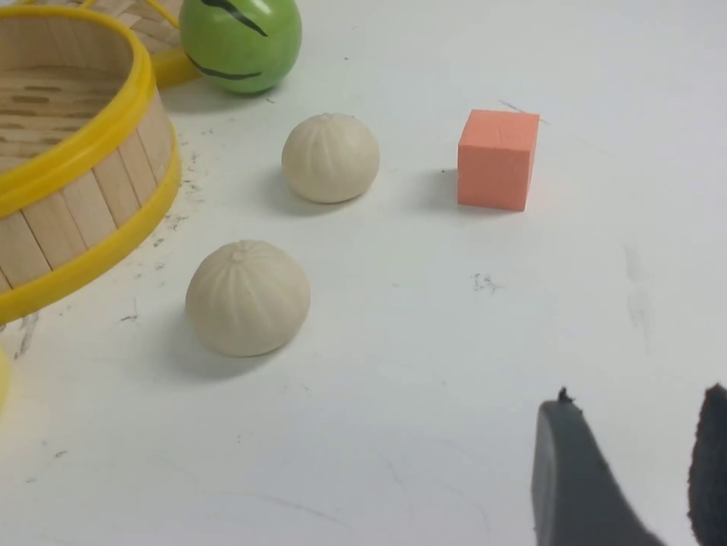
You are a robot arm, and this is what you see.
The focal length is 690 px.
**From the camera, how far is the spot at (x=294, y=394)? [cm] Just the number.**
27.5

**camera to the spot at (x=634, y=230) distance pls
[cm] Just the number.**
32.9

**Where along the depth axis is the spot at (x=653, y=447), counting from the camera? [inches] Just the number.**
9.6

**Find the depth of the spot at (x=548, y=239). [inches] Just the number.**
12.9

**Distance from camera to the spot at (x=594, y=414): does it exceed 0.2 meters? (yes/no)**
Yes

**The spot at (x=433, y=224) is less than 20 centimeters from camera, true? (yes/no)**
No

